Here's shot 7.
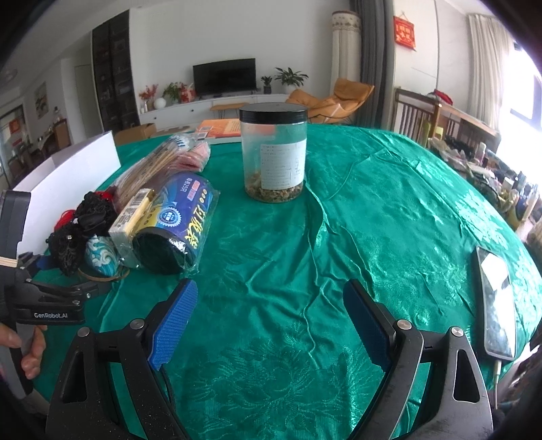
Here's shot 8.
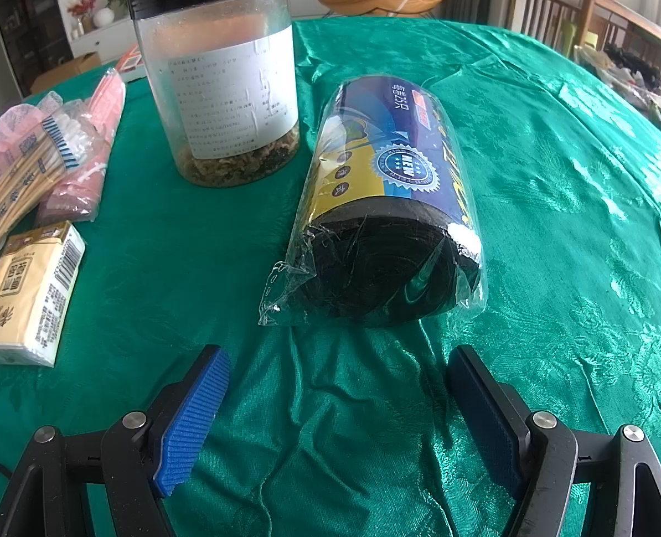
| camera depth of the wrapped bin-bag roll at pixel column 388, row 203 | 0.090 metres |
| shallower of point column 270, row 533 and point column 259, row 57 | point column 270, row 533 |
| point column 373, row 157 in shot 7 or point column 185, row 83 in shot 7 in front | point column 373, row 157 in shot 7 |
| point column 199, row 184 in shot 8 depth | 0.184 metres |
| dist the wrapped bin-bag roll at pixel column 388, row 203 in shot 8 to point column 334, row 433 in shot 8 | 0.075 metres |
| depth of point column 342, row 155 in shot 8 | 0.109 metres |
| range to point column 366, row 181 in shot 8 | 0.096 metres |
